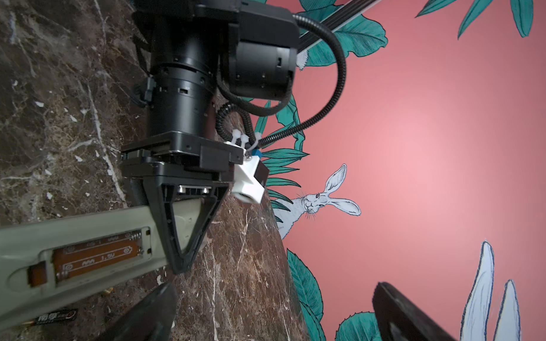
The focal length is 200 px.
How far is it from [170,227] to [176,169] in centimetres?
4.3

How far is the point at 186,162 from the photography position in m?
0.148

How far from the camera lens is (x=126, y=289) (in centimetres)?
24.5

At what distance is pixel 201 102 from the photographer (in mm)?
168

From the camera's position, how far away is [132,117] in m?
0.346

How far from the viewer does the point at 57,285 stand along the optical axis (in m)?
0.108

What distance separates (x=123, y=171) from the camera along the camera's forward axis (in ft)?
0.549

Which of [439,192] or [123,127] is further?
[439,192]

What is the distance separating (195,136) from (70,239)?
9.0 centimetres

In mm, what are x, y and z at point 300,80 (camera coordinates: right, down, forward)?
(107, -321, 779)

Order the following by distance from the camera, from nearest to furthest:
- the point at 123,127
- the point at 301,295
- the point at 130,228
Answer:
1. the point at 130,228
2. the point at 123,127
3. the point at 301,295

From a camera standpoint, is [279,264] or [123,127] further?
[279,264]

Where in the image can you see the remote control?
(22, 246)

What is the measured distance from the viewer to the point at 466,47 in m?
0.588

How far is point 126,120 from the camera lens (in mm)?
334

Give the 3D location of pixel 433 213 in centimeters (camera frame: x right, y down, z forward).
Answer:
(46.6, 11.6, 57.4)

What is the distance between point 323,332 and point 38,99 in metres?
0.836

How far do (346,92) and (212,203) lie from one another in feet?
2.216
